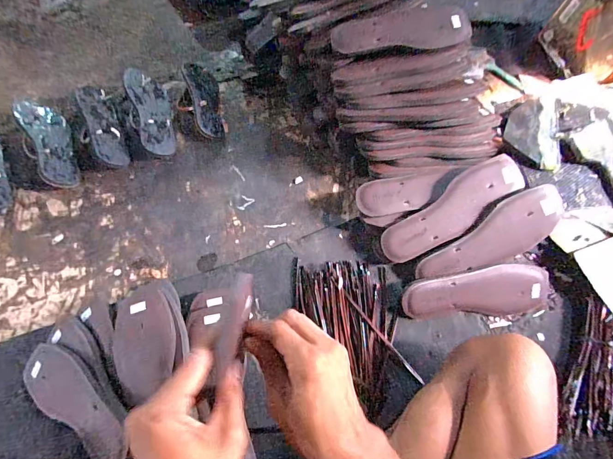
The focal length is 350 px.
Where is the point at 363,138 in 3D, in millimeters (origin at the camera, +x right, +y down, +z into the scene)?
(106, -170, 648)

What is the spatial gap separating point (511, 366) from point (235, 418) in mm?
337

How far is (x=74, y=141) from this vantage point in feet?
2.446

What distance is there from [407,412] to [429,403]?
0.103 feet

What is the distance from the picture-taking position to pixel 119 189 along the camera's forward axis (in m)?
0.728

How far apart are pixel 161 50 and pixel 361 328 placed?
0.916 metres

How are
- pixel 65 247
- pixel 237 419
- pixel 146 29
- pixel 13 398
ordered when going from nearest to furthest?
pixel 237 419 → pixel 13 398 → pixel 65 247 → pixel 146 29

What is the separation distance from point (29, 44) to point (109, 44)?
0.682 ft

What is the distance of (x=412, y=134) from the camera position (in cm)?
63.0

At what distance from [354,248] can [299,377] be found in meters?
0.398

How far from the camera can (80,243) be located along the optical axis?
0.668m

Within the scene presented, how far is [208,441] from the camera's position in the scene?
0.255 meters

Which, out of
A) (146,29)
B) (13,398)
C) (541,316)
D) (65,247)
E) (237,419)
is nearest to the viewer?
(237,419)

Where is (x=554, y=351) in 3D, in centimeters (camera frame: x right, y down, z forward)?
(40.4, 19.9, 56.2)

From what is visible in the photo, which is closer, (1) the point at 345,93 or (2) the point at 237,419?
(2) the point at 237,419

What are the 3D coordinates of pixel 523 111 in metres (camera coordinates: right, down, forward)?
(0.407, -0.221, 0.650)

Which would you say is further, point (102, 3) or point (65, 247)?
point (102, 3)

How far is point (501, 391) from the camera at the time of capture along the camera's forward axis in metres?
0.402

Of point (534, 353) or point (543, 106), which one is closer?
point (534, 353)

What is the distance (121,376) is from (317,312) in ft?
0.985

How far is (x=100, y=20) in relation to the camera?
1002 mm

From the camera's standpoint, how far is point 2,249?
65.4cm

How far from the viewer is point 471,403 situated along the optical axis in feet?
1.354
